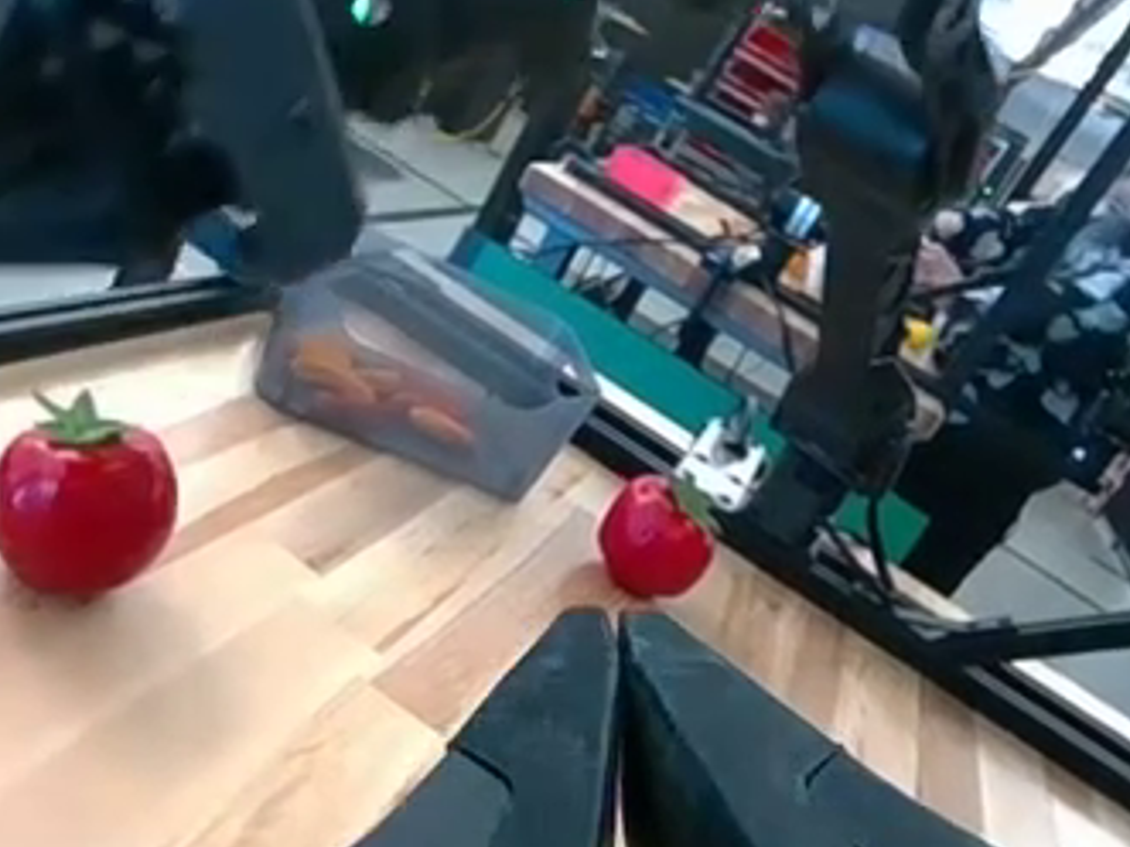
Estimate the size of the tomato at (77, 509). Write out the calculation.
Actual size ≈ 6.5 cm
Edges: (31, 585), (128, 428)
Size in the image = √((128 - 31)² + (585 - 428)²) = 185 px
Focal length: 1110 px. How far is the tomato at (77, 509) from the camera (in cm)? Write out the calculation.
Depth = focal length · actual size / size in the image = 1110 · 6.5 / 185 = 39.0 cm
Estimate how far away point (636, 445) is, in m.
0.82
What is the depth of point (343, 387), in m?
0.63
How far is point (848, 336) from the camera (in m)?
0.64
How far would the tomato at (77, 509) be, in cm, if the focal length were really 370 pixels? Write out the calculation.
Depth = focal length · actual size / size in the image = 370 · 6.5 / 185 = 13.0 cm
